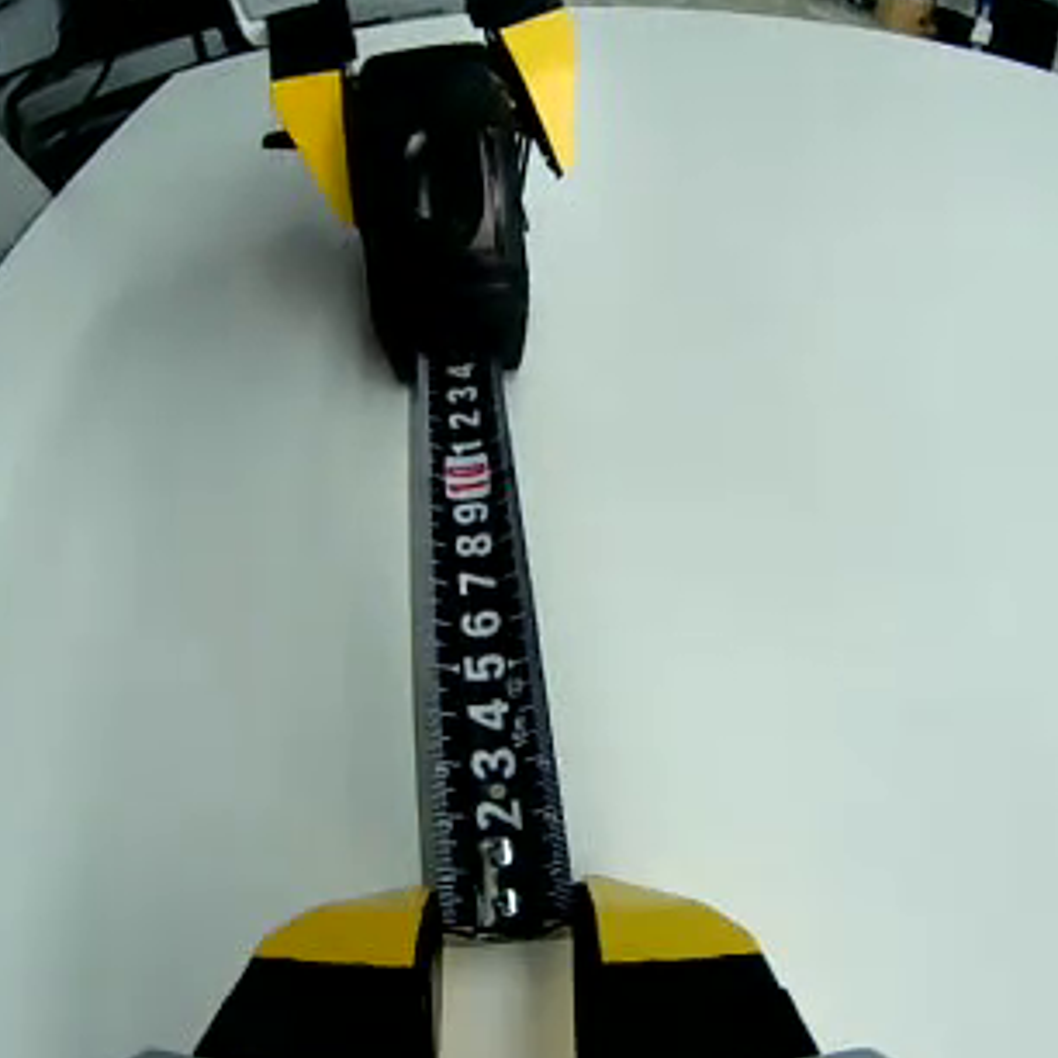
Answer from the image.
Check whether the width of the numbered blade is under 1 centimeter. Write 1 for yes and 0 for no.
0
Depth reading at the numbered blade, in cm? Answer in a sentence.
The picture puts the numbered blade at a depth of 11.2 centimeters.
